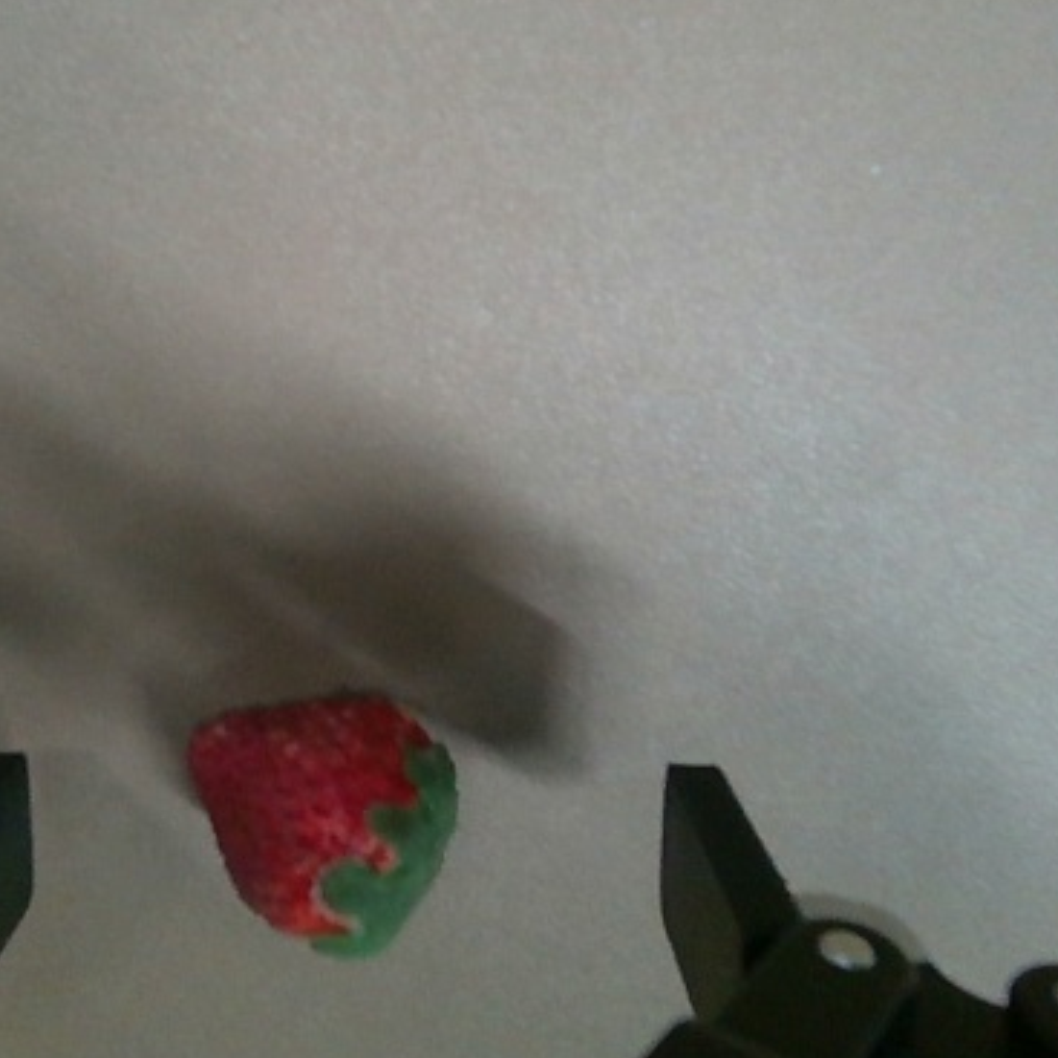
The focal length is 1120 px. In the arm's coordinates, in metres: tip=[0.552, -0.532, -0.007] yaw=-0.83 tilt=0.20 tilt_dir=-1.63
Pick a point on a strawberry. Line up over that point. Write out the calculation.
Strawberry: pixel (330, 791)
Spot straight below the gripper: (348, 829)
Error right in the picture ≈ -0.003 m
Error up in the picture ≈ 0.025 m
Picture right, in the arm's axes = (cos(yaw), sin(yaw)) = (cos(-0.83), sin(-0.83)) = (0.675, -0.738)
Picture up, in the arm's axes = (-sin(yaw), cos(yaw)) = (0.738, 0.675)
Move = error right · picture right + error up · picture up = -0.003 · (0.675, -0.738) + 0.025 · (0.738, 0.675) = (0.016, 0.019) m
New position = tip + move = (0.552, -0.532) + (0.016, 0.019) = (0.568, -0.513) m
Distance to move = √(0.016² + 0.019²) = 0.025 m
Lined up before moving (within 0.02 m)? 0.025 ≥ 0.02, so no
